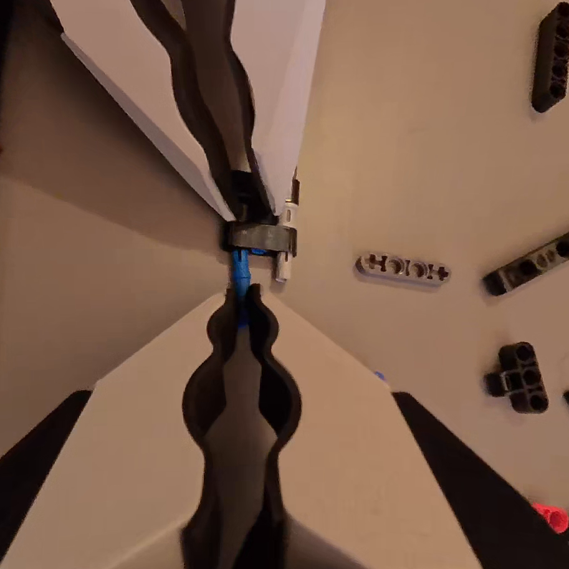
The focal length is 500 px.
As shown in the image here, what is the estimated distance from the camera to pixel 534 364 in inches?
6.58

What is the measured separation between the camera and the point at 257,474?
0.470 feet

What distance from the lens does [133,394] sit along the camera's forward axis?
0.09 metres

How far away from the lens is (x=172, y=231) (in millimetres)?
156

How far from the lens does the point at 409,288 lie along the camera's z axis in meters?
0.17

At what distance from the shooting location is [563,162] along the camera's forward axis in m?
0.20
